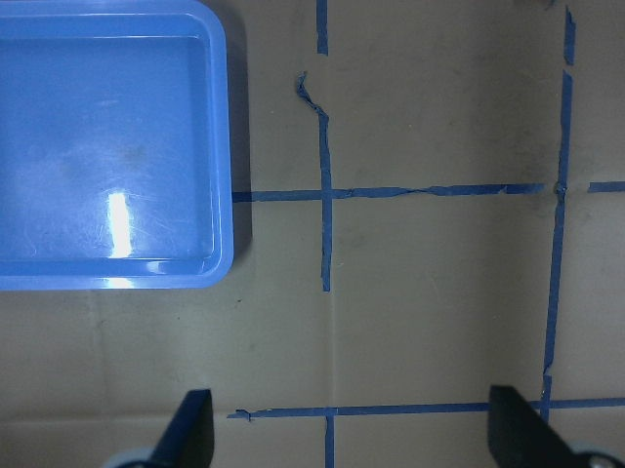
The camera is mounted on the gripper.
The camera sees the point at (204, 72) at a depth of 0.44 meters.
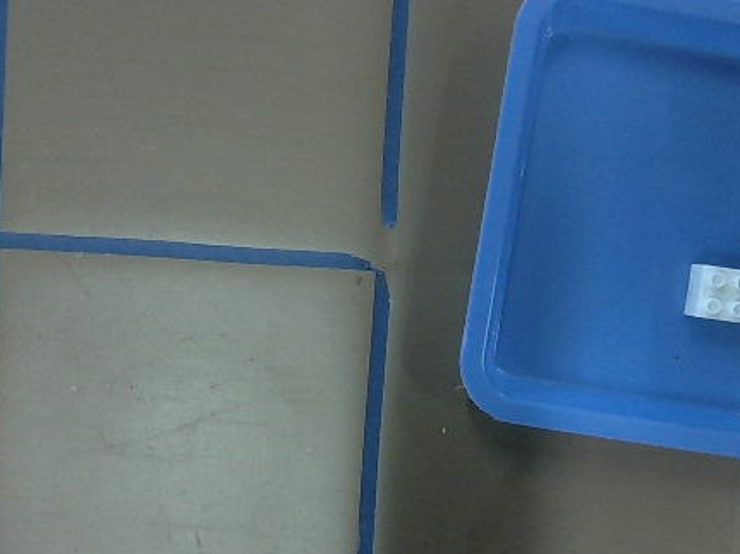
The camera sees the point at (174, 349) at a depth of 0.50 meters.
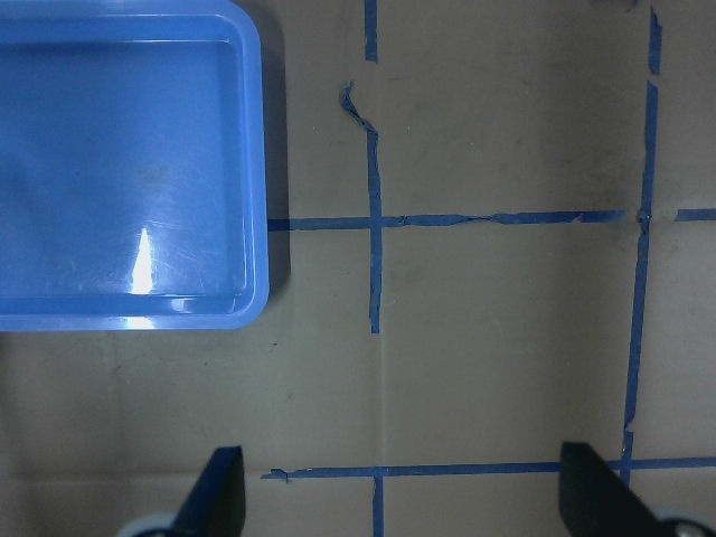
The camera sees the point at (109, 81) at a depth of 0.44 meters.
